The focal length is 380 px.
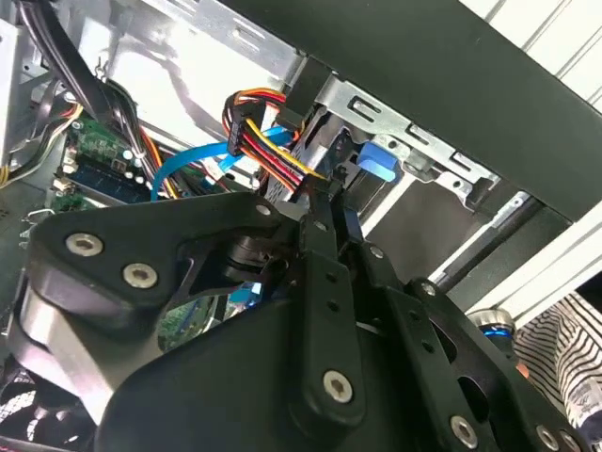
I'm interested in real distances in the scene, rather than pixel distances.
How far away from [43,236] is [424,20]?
0.115m

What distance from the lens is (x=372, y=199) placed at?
0.174m

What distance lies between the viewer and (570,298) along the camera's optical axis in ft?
1.923

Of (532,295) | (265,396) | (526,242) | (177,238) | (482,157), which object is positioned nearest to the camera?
(265,396)

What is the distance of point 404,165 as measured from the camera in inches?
6.35

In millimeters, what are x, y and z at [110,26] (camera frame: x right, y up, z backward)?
(-110, 115, -215)

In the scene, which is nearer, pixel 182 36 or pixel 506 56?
pixel 506 56

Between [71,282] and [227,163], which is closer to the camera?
[71,282]

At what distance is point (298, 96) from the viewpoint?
0.429 feet

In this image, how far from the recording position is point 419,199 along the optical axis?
0.257m

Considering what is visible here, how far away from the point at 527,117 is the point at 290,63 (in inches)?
3.34

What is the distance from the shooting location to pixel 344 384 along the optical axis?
0.064m

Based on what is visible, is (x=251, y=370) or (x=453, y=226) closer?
(x=251, y=370)

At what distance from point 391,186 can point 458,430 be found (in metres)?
0.118

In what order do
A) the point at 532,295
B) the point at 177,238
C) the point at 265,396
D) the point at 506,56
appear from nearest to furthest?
1. the point at 265,396
2. the point at 177,238
3. the point at 506,56
4. the point at 532,295

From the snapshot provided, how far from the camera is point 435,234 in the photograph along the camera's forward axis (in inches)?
8.30

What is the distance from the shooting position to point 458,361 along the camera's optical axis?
0.328ft

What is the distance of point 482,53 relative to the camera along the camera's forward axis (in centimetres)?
11.7

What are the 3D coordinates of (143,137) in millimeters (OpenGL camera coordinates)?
(-102, 57, -244)

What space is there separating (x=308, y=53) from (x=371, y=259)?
69 mm

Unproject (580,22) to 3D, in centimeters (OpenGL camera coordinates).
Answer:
(20.8, 14.9, -27.3)

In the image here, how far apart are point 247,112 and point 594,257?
16.57 inches

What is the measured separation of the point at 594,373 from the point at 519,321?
0.189 meters
